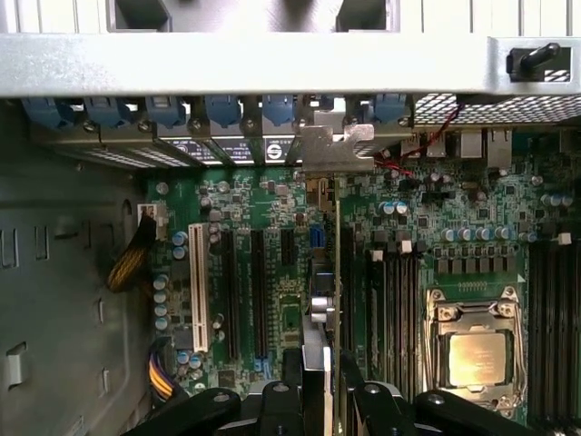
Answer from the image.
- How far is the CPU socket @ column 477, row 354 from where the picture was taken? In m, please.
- Approx. 0.256 metres
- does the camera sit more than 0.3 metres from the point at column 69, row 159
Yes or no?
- No
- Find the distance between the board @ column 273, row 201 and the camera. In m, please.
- Approx. 0.250 metres
